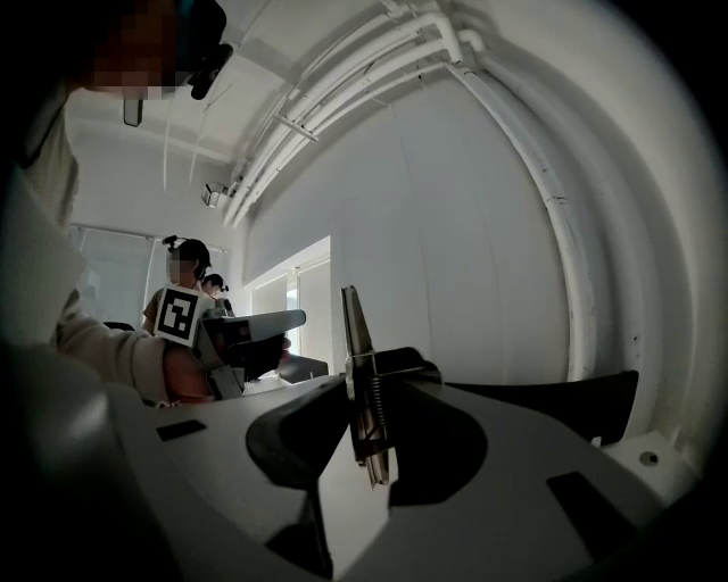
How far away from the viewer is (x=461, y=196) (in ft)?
2.04

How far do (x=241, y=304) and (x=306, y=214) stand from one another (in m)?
1.82

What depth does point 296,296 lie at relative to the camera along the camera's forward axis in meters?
1.49

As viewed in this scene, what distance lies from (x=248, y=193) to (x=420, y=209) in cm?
219.4

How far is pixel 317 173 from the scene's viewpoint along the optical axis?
131.9 centimetres

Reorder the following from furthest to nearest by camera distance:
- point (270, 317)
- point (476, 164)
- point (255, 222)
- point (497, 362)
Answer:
point (255, 222) > point (476, 164) > point (497, 362) > point (270, 317)

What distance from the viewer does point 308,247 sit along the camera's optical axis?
3.990 ft

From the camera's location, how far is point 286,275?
64.94 inches

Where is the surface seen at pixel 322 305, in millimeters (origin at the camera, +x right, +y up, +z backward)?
(-323, -123, -1267)

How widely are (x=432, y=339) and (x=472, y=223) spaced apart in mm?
488

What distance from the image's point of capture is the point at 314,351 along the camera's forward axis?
4.174 feet

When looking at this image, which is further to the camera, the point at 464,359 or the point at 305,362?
the point at 305,362

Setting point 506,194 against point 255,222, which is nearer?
point 506,194

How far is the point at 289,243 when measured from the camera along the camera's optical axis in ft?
4.65

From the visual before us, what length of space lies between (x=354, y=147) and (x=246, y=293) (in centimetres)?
237.0

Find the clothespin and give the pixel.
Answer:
[365,392]

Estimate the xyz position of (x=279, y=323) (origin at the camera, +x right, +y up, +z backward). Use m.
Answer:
(-0.111, -0.045, -0.205)

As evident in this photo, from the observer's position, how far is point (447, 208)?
656 mm
